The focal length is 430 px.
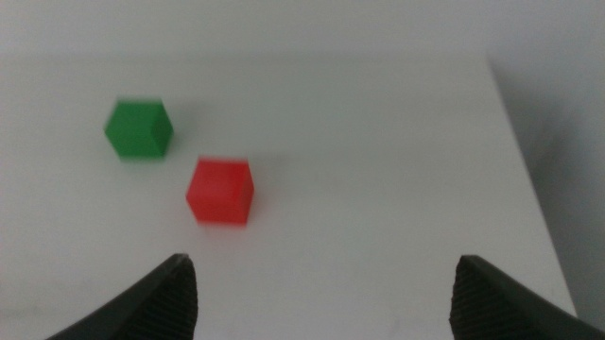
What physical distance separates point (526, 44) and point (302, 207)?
392 millimetres

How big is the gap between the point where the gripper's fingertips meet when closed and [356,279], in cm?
29.0

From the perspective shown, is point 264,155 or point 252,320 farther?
point 264,155

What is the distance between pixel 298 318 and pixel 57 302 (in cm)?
22.3

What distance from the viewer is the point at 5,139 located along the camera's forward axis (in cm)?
50.6

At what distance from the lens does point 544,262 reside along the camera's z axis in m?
0.402

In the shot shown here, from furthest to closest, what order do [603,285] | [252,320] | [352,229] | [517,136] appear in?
1. [517,136]
2. [603,285]
3. [352,229]
4. [252,320]

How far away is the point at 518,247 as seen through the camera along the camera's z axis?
1.350 feet

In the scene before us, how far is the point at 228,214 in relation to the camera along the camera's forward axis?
1.379ft

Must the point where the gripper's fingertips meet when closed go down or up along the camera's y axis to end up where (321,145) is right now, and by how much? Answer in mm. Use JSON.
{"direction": "up", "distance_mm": 58}

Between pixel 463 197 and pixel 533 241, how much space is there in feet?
0.246

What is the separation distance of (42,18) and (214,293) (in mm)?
464

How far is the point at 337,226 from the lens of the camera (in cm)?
43.0

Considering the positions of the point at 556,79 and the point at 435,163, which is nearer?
the point at 435,163

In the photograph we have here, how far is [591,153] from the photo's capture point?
58.5 centimetres

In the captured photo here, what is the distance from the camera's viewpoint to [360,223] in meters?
0.432

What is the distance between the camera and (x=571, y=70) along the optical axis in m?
0.610

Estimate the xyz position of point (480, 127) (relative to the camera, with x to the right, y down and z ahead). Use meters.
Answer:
(0.209, -0.048, 0.505)

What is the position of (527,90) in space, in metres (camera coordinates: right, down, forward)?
(0.338, -0.119, 0.649)

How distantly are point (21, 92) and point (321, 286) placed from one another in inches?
18.33

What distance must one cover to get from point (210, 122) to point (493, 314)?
465mm

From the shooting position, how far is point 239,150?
0.492 metres

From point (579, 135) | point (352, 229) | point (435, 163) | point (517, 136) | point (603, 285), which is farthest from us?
point (517, 136)

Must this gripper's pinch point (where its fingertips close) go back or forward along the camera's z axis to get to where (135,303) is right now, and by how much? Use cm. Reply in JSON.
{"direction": "back", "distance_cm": 3.2}

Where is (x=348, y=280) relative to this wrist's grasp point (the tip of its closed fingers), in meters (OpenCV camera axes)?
(0.036, 0.072, 0.278)

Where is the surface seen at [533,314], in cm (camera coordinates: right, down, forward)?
(4.5, 2.8, 8.4)

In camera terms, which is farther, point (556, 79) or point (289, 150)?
point (556, 79)
